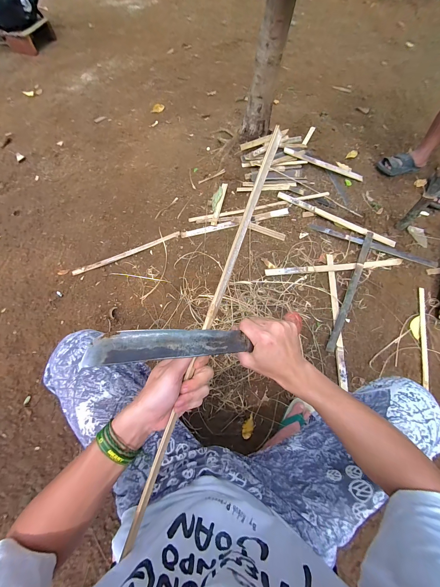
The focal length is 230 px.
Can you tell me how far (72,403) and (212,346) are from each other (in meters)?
0.290

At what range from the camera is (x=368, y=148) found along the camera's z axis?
1.429m

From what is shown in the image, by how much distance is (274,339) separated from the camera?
0.337m

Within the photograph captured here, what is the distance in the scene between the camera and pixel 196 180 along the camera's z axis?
118.3 cm

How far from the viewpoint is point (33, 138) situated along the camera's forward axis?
4.530ft

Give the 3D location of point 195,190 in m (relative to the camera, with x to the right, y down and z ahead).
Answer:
(-0.122, -0.507, 1.150)

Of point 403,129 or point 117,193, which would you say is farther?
point 403,129

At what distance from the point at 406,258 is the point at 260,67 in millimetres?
1008

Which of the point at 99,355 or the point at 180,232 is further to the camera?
the point at 180,232

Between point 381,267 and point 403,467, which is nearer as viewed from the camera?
point 403,467

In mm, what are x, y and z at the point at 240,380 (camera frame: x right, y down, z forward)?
(71, 300, 801)

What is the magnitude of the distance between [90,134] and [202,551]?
190.5 cm

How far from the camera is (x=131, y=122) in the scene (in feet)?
4.919

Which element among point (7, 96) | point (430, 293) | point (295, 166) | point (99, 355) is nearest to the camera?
point (99, 355)

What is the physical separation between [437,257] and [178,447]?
4.418 ft

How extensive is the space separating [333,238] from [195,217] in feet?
2.117

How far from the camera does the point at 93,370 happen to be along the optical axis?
0.422 m

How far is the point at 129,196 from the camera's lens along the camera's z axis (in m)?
1.163

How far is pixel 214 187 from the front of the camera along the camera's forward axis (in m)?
1.137

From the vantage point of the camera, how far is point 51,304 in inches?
36.22

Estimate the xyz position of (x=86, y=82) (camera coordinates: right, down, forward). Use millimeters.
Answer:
(-968, -1523, 1683)

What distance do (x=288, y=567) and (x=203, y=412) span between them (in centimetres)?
48.4

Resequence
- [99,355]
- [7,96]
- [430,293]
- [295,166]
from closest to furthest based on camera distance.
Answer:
[99,355] → [430,293] → [295,166] → [7,96]
